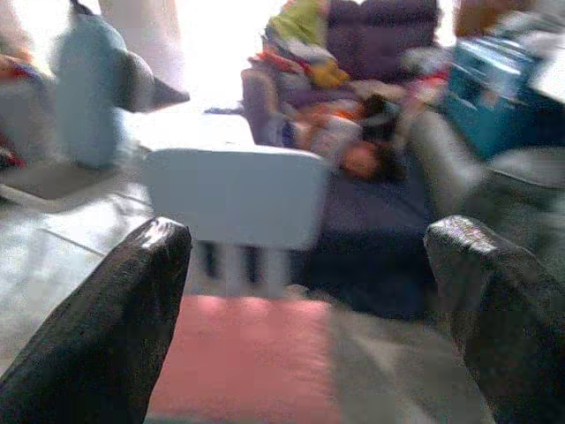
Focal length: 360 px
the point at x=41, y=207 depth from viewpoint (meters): 0.902
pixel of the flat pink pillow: x=243, y=357
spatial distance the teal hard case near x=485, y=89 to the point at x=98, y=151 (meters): 1.076
